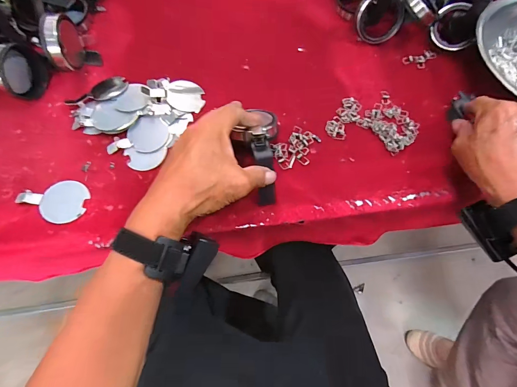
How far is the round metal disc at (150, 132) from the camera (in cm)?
39.3
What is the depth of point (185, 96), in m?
0.419
